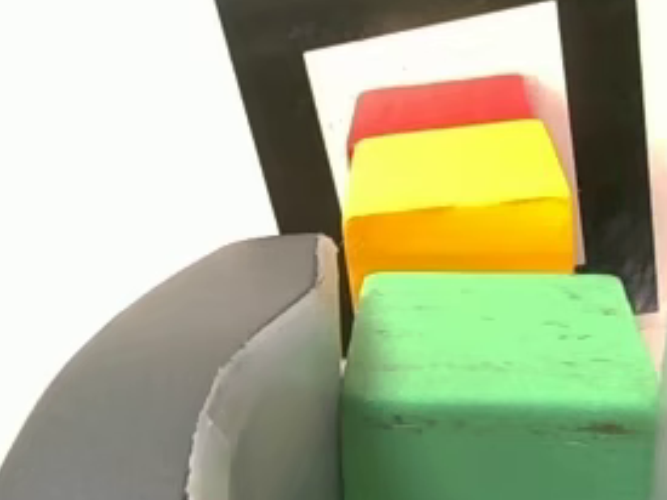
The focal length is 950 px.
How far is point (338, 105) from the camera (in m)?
0.24
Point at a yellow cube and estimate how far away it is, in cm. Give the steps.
Location: (466, 197)
Endpoints: (346, 221), (569, 190)
Size in the image = √((569 - 346)² + (221 - 190)²) = 225 px
Real size ≈ 3.9 cm
Distance = focal length · real size / size in the image = 950 · 3.9 / 225 = 16.5 cm
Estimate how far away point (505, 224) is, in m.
0.17
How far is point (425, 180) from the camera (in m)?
0.18
